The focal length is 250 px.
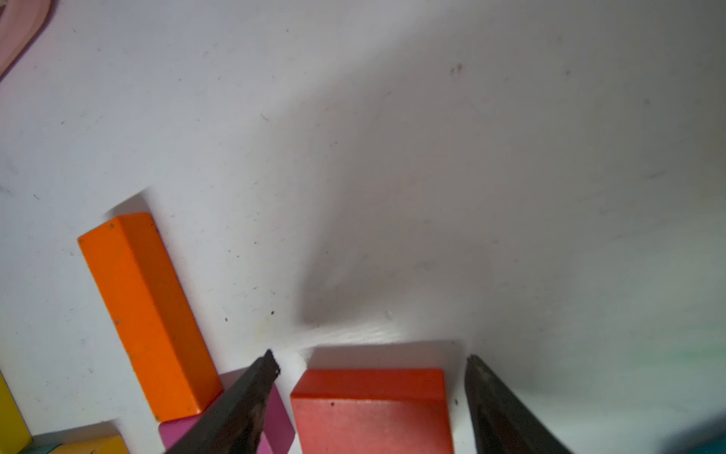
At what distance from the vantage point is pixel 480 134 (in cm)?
8.4

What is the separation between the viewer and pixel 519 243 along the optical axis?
8.7cm

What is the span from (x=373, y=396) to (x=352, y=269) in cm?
4.4

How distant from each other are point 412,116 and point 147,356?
0.495 feet

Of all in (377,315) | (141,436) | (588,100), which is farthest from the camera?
(141,436)

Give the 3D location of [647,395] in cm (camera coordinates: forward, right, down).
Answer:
(8.5, 9.6, 5.3)

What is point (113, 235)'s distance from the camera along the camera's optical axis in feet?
0.355

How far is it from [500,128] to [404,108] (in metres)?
0.032

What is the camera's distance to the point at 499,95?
81 mm

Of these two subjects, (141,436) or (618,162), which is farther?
(141,436)

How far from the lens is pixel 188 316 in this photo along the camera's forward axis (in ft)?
0.397

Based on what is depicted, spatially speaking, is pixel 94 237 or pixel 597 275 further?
pixel 94 237

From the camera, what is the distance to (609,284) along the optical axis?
8.3cm

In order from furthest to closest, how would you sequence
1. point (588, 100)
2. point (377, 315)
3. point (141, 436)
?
point (141, 436) > point (377, 315) > point (588, 100)

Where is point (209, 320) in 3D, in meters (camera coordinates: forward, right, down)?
(0.123, -0.074, 0.043)

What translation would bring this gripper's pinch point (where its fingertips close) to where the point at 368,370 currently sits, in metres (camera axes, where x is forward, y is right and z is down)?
(0.011, 0.002, 0.006)

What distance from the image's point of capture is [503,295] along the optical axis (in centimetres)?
9.1

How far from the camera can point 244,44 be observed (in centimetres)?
9.6

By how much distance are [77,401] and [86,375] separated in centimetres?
2.1

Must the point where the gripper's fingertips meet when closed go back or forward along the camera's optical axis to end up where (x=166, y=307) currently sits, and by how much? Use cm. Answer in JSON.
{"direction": "forward", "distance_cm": 1.9}

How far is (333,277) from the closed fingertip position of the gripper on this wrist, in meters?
0.035

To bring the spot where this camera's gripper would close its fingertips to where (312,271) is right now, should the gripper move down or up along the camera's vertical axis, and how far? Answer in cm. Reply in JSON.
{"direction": "up", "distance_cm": 3.3}

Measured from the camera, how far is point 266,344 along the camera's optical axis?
0.386 ft

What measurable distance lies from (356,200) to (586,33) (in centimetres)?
8.3

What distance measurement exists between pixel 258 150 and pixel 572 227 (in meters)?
0.115

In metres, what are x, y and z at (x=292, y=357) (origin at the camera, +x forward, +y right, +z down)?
(0.116, -0.032, 0.056)

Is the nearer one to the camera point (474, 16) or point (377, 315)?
point (474, 16)
